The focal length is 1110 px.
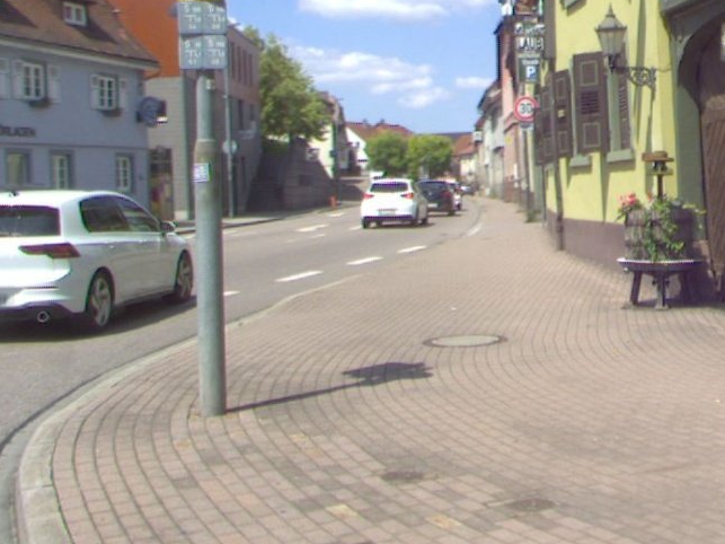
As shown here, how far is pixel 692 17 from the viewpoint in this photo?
11.8m

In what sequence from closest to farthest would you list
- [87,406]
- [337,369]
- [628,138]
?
[87,406] < [337,369] < [628,138]

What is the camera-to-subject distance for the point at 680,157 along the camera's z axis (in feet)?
41.2

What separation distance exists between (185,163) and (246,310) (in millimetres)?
37802

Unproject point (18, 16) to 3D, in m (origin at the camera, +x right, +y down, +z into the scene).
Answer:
(-10.45, -7.78, 37.55)

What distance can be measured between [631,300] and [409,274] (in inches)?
188

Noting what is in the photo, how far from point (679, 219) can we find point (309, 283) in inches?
263

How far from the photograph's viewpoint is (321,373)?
881 cm

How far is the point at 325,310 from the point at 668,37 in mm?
5064

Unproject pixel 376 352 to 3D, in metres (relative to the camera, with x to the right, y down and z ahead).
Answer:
(0.15, 0.66, 9.72)

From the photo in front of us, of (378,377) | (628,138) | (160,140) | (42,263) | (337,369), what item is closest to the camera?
(378,377)

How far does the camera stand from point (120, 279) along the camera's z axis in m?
12.9

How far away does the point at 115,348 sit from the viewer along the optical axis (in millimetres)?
11112

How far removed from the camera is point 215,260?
870 inches

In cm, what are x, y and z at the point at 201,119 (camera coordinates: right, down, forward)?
(-709, -680, 5336)

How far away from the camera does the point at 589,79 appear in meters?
15.4

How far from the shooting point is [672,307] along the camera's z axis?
11.9 meters

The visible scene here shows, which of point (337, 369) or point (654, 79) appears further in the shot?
point (654, 79)

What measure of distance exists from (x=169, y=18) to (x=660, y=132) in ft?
132

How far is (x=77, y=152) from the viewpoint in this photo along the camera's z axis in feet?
130

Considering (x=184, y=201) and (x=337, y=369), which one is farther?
(x=184, y=201)

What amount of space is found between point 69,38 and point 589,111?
88.1 ft
